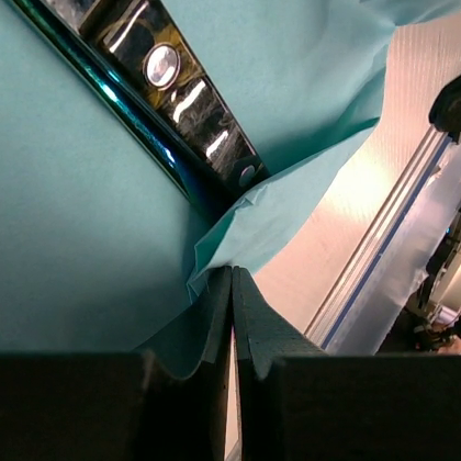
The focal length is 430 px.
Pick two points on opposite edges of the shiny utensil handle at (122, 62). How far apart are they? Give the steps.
True span ≈ 1.8 cm
Opposite edges: (94, 88), (171, 19)
Apparent span = √((171 − 94)² + (88 − 19)²) = 103 px
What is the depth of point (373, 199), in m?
0.266
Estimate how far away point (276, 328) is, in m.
0.088
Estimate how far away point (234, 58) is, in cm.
10.1
